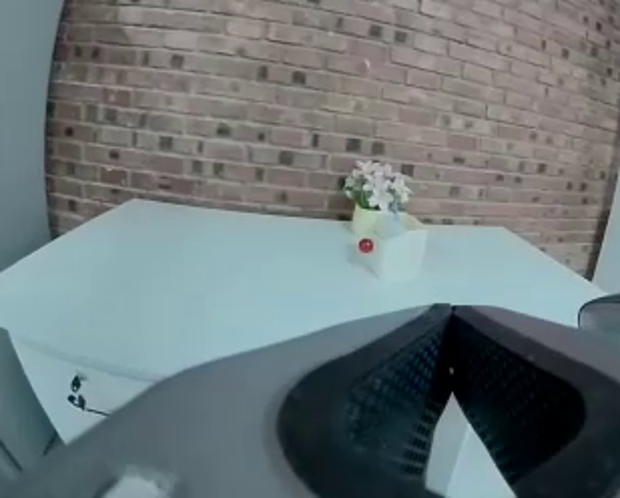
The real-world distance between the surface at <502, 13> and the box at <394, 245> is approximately 852 mm.
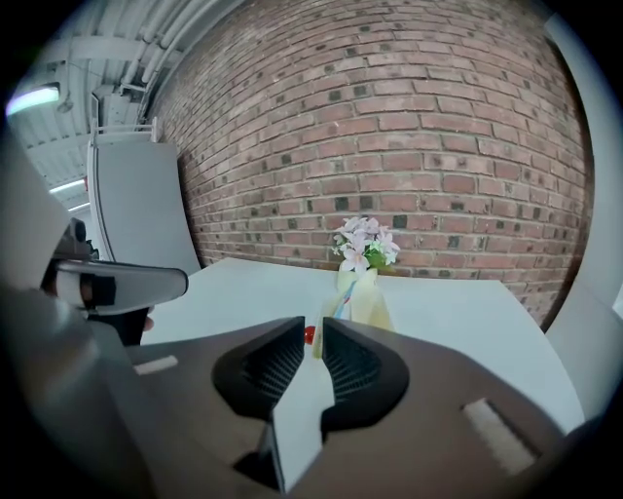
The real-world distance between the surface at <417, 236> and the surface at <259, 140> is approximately 640 mm.
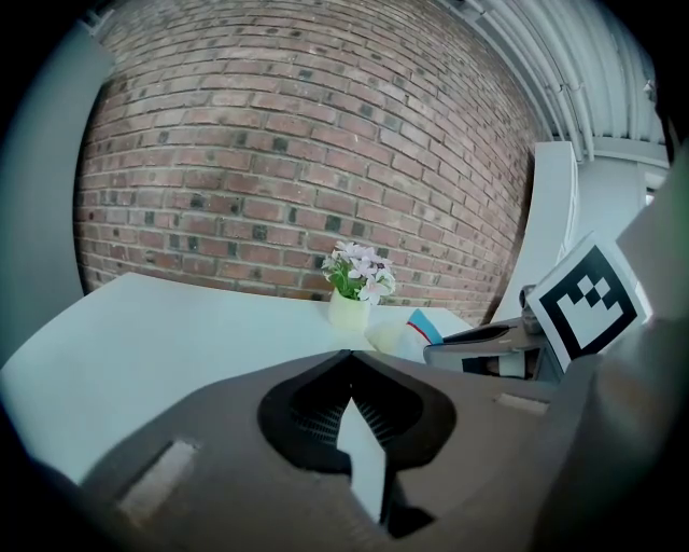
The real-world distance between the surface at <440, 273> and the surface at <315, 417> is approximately 690 mm.
